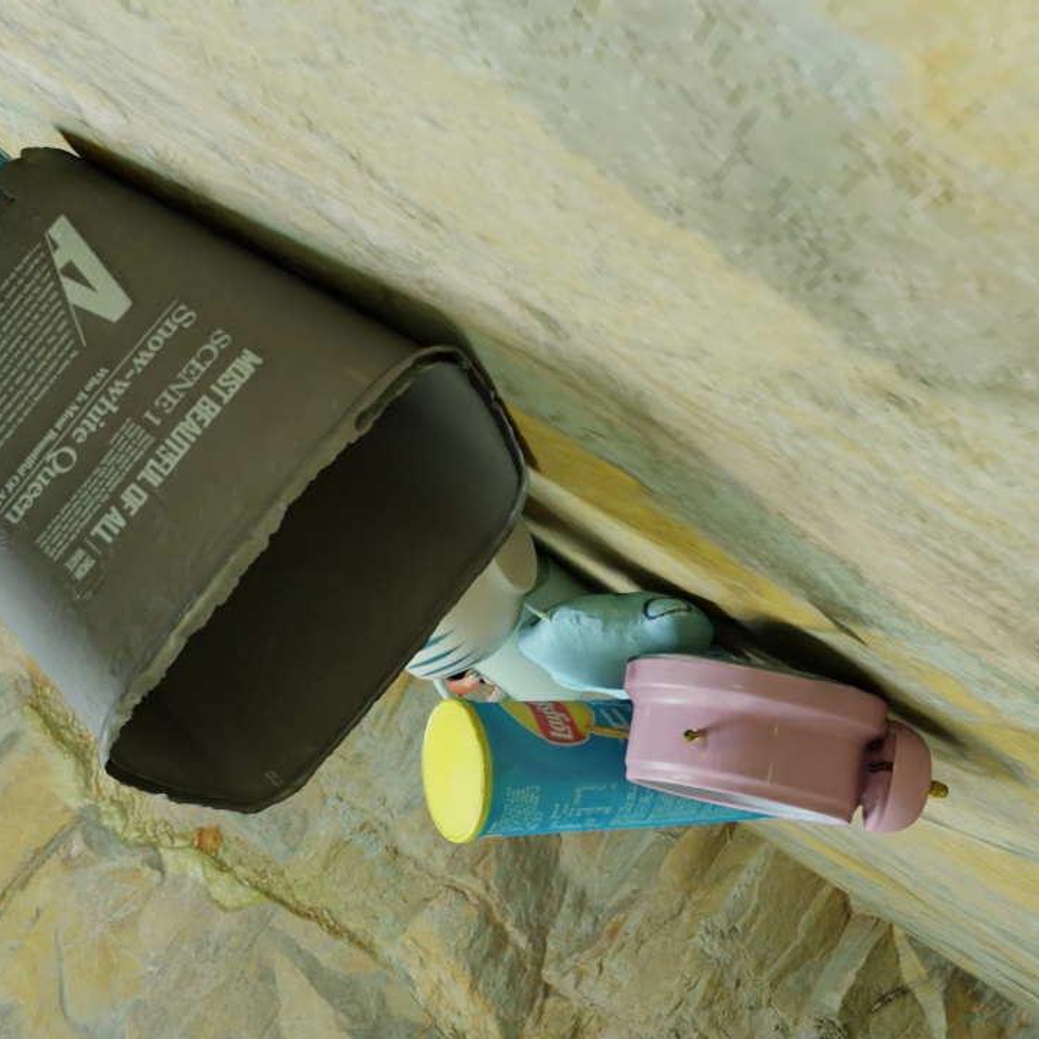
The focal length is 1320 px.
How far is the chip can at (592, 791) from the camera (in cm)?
69.4
